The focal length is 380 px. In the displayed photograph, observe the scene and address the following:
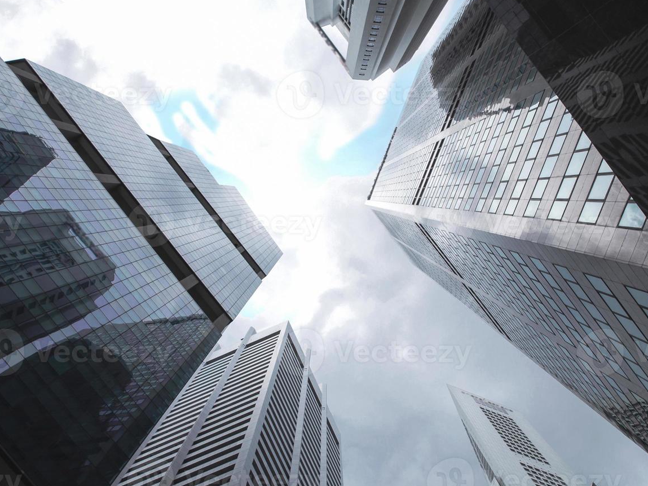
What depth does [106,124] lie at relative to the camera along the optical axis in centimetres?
5692

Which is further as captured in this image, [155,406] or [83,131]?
[83,131]

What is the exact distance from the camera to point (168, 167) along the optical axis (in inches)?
2747

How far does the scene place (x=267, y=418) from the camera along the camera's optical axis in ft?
195

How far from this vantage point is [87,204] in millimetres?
37380

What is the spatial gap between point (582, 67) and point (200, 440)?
205ft

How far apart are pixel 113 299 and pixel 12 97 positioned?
21.1 m

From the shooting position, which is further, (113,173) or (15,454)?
(113,173)

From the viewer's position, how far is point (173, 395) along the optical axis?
37.8 metres

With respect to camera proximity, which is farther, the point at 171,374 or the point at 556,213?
the point at 171,374

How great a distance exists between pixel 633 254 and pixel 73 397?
33.1 metres

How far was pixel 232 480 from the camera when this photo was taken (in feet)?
138

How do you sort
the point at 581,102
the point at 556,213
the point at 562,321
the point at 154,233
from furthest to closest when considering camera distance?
the point at 154,233
the point at 562,321
the point at 556,213
the point at 581,102

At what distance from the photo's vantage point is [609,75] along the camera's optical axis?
12.9 metres

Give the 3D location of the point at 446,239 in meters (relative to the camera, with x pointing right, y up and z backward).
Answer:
(16.53, 0.42, -49.76)

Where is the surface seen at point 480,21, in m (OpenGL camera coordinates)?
(22.40, 31.48, -52.64)

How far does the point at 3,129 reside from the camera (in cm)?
3130

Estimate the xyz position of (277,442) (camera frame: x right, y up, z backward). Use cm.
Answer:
(-711, -3103, -5920)

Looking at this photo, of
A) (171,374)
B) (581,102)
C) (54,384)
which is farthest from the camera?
(171,374)

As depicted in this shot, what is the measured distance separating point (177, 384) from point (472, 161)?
37.8 meters

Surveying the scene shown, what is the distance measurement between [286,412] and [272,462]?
58.9 feet

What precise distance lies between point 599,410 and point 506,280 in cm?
2604

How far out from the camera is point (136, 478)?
54.9 m
